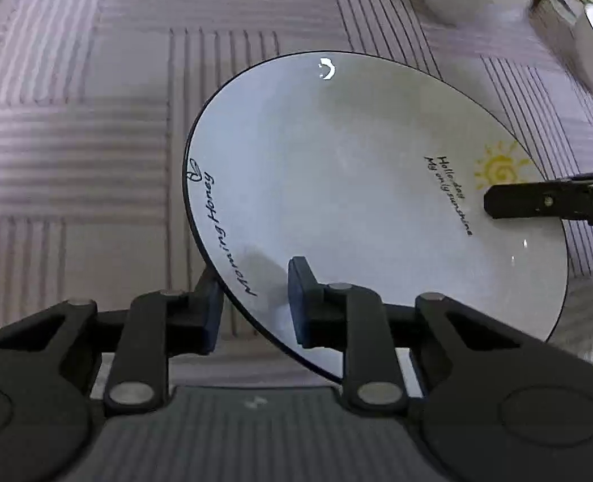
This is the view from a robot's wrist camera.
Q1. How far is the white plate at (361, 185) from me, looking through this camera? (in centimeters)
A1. Approximately 22.2 centimeters.

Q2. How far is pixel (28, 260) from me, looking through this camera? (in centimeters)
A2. Approximately 19.8 centimeters.

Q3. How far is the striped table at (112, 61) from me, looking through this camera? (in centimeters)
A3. Approximately 24.5 centimeters.

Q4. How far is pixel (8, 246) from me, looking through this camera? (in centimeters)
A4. Approximately 19.6 centimeters.

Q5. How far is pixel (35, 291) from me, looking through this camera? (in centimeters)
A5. Approximately 19.5 centimeters.

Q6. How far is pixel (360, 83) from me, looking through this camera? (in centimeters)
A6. Approximately 22.3 centimeters.

